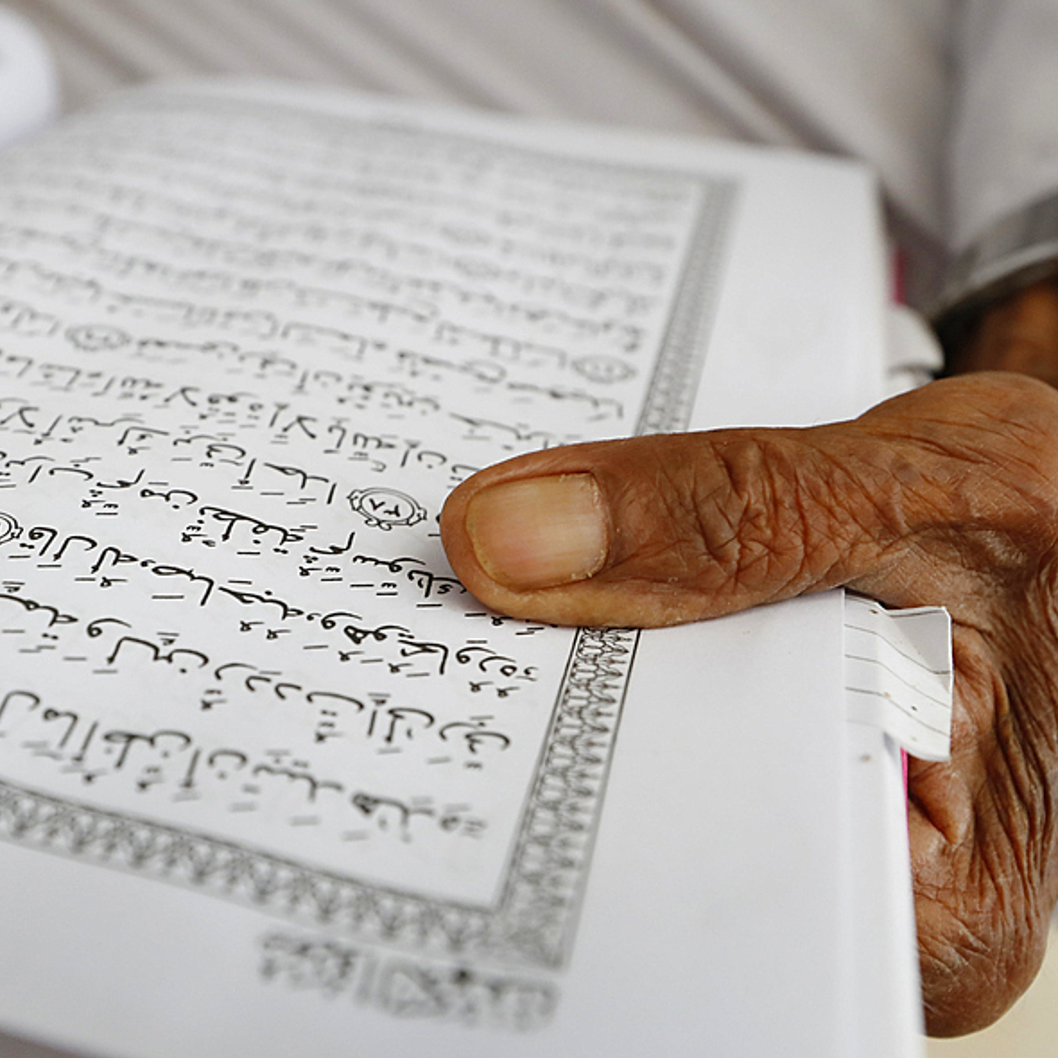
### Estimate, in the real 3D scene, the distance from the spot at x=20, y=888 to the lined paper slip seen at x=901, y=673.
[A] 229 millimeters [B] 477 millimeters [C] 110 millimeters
C

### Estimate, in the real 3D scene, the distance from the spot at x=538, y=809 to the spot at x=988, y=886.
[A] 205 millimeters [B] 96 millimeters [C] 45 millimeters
B

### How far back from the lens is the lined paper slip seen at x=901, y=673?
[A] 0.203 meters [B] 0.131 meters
A

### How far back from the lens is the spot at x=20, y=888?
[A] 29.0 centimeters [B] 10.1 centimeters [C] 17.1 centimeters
C

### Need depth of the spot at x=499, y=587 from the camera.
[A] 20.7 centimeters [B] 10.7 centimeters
A

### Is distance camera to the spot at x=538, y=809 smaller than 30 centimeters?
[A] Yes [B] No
A

